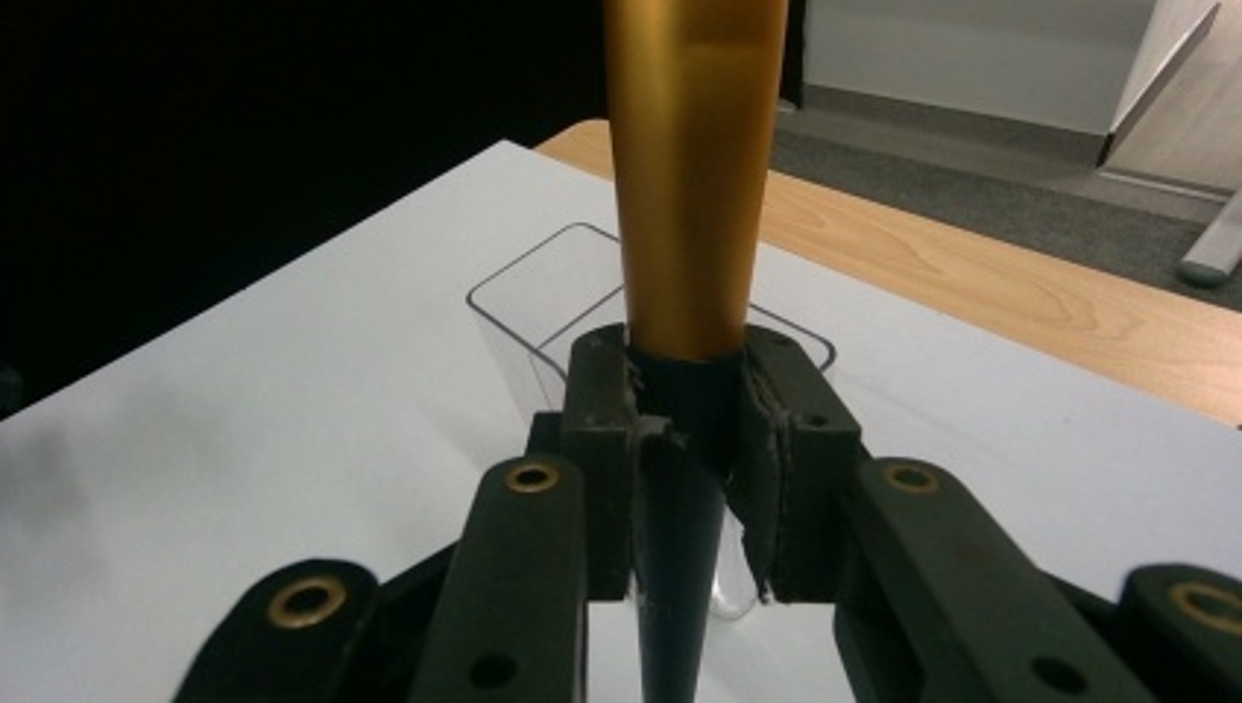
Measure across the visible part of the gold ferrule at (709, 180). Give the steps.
Real size ≈ 1.9 cm
Endpoints: (616, 180), (763, 180)
Size in pixels = 763 − 616 = 147 px
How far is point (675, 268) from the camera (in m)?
0.085
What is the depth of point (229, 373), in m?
0.406
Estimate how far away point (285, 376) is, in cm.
39.5
